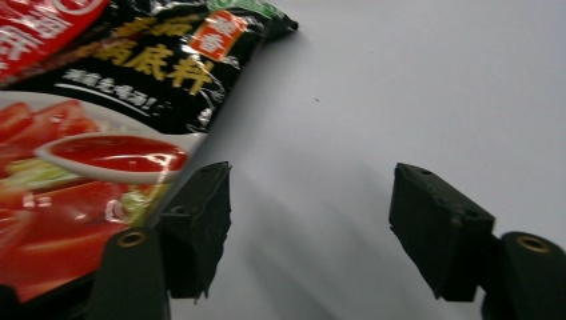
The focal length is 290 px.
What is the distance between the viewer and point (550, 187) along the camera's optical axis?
0.132 m

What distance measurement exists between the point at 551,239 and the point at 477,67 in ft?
0.347

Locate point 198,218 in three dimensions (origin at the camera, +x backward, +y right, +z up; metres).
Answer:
(-0.065, -0.019, -0.013)

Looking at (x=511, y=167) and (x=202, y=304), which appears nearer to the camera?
(x=202, y=304)

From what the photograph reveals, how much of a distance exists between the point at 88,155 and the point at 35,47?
0.278ft

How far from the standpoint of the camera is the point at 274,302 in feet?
0.347

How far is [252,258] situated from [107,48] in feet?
0.378

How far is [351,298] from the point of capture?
0.107 m

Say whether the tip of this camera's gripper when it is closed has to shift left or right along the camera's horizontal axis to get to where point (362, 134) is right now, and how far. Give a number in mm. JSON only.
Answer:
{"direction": "right", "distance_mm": 32}

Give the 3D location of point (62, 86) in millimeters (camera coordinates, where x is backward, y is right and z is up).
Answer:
(-121, -93, 31)

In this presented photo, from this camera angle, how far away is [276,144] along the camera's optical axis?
0.468ft

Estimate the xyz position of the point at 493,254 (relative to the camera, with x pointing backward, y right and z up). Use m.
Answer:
(-0.065, 0.047, -0.021)

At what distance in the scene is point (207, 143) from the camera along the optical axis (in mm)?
143

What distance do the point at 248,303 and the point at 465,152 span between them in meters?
0.122

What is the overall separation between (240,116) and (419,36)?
133 millimetres

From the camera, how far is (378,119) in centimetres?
15.2

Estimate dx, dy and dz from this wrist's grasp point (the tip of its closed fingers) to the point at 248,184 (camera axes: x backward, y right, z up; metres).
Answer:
(-0.018, -0.024, -0.005)

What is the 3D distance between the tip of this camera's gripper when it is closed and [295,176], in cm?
2.1

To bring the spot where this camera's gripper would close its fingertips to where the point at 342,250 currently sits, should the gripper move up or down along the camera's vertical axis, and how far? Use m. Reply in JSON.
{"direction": "down", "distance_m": 0.030}

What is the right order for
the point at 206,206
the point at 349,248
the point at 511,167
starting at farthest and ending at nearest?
1. the point at 511,167
2. the point at 349,248
3. the point at 206,206

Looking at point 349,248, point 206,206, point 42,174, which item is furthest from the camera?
point 349,248

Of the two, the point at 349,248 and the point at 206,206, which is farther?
the point at 349,248

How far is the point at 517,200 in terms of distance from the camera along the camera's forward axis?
0.422 ft

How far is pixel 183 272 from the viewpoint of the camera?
0.065 metres

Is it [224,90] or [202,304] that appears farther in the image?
[224,90]

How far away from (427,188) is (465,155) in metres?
0.081

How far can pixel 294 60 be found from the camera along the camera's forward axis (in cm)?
17.5
